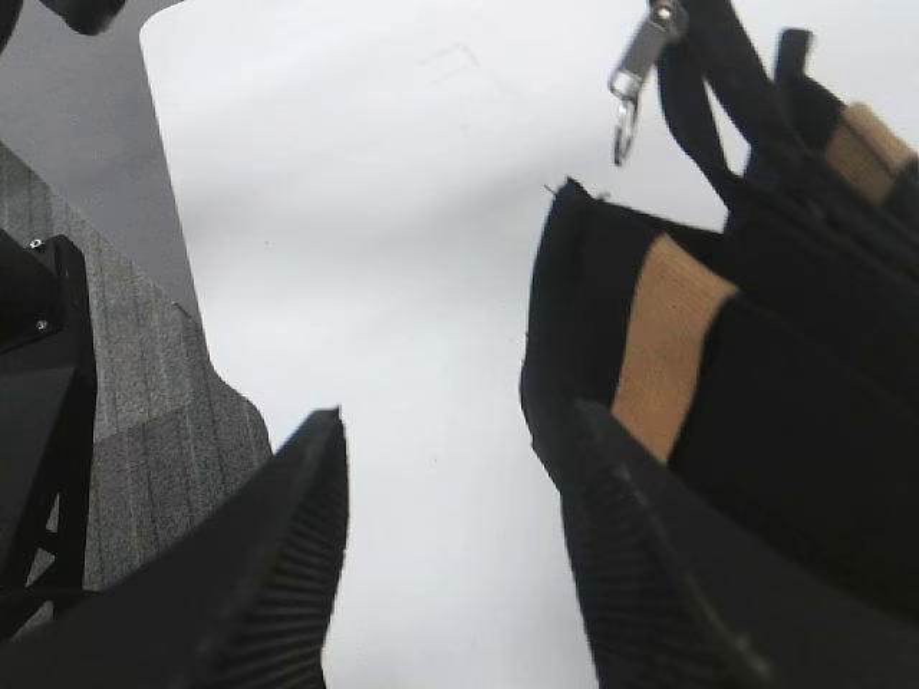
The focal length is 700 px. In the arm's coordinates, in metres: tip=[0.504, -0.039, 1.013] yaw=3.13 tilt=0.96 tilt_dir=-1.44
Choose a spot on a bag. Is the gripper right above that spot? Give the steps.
Bag: pixel (804, 460)
Going straight down, the gripper lands at: (553, 628)
Gap right in the image ~ 0.085 m
Gap up in the image ~ 0.027 m
Image right, in the arm's axes = (cos(yaw), sin(yaw)) = (cos(3.13), sin(3.13)) = (-1.000, 0.012)
Image up, in the arm's axes = (-sin(yaw), cos(yaw)) = (-0.012, -1.000)
Move = gap right * image right + gap up * image up = 0.085 * (-1.000, 0.012) + 0.027 * (-0.012, -1.000) = (-0.085, -0.026) m
New position = tip + move = (0.504, -0.039) + (-0.085, -0.026) = (0.419, -0.065) m
Length of the move = sqrt((-0.085)**2 + (-0.026)**2) = 0.089 m
Lined up (within 0.02 m)? 0.089 >= 0.02, so no
